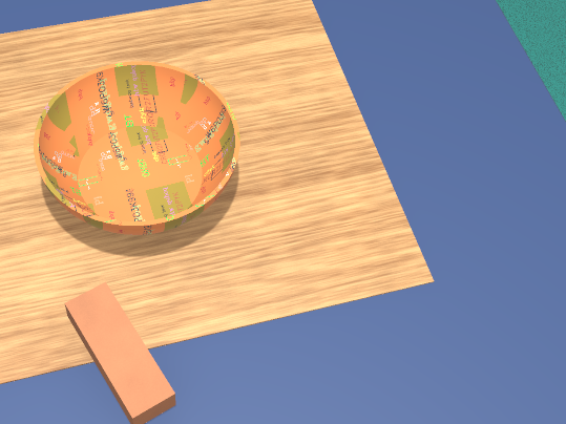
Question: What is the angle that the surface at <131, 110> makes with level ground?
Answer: 53°

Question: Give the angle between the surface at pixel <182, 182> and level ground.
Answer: 0°

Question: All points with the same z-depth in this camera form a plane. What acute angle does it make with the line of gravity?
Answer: 57°

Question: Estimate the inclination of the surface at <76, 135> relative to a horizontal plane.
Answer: 54°

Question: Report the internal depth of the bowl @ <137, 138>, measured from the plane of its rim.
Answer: 0.04m

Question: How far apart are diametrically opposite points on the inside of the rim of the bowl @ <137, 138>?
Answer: 0.13m

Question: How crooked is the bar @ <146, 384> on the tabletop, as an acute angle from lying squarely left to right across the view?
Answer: 56°

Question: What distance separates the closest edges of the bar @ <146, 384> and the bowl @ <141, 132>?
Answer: 0.03m

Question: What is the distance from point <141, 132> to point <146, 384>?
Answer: 0.20m

